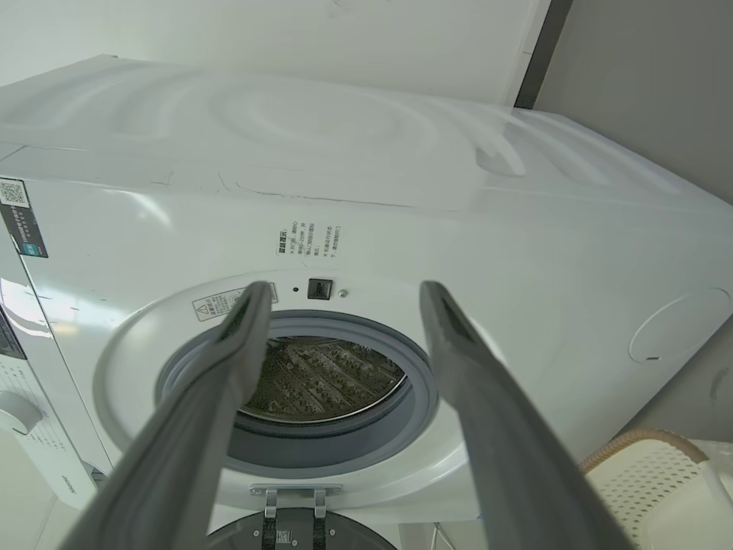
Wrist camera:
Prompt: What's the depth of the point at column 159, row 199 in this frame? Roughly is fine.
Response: 10 in.

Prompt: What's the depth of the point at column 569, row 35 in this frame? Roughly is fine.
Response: 29 in.

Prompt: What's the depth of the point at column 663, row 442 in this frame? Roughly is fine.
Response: 15 in.

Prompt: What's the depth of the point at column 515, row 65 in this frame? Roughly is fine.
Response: 32 in.

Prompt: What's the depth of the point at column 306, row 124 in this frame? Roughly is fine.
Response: 17 in.

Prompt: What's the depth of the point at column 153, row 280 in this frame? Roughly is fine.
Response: 12 in.

